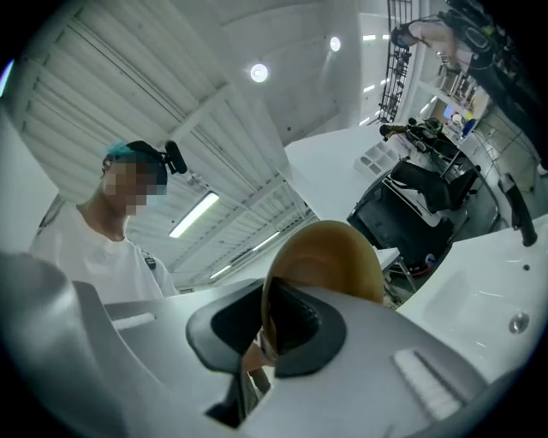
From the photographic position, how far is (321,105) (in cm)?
469.1

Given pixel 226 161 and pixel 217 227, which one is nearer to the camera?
pixel 226 161

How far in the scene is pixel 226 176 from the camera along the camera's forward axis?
2134mm

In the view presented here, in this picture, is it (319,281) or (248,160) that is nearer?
(319,281)

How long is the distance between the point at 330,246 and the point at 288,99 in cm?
584.6

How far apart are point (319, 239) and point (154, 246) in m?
3.640

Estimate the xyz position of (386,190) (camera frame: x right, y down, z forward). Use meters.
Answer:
(1.228, -0.257, 1.092)

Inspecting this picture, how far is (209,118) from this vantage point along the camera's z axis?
1.283m

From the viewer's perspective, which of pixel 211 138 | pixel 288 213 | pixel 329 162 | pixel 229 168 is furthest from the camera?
pixel 288 213

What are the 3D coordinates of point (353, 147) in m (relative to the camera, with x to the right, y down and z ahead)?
(2.011, -1.633, 2.639)

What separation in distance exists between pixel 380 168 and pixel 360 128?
1.494 m

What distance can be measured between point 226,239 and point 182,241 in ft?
4.321

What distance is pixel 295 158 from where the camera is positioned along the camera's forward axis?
3.177 meters

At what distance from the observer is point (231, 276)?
5.224 metres

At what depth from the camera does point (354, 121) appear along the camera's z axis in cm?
568.8

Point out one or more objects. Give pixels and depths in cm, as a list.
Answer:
- bowl (330,257): 13.0 cm

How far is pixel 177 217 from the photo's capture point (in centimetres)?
224.5

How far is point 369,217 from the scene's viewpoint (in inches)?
51.41
